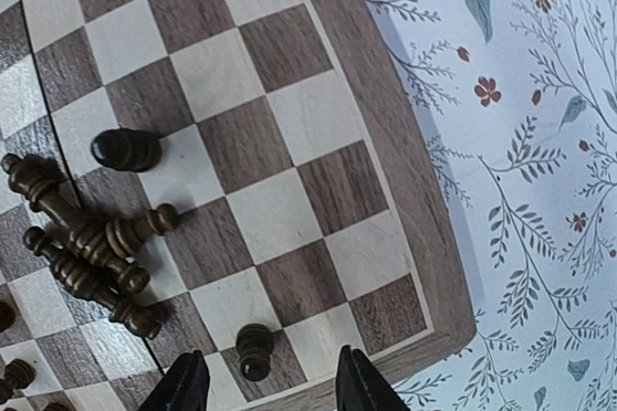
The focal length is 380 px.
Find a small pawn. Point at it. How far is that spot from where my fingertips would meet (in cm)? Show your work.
Where the fingertips would meet: at (269, 367), depth ≈ 9.3 cm
Small pawn: at (122, 149), depth ≈ 10.9 cm
Ahead = object depth - fingertip depth = 10.9 - 9.3 = 1.6 cm
Right of the fingertips ≈ -4.5 cm
Down from the fingertips ≈ -6.0 cm
Distance = √(ahead² + right² + down²) = √(1.6² + (-4.5)² + (-6.0)²) = 7.7 cm
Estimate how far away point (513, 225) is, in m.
0.176
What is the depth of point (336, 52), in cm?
14.6
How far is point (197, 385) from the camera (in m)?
0.086
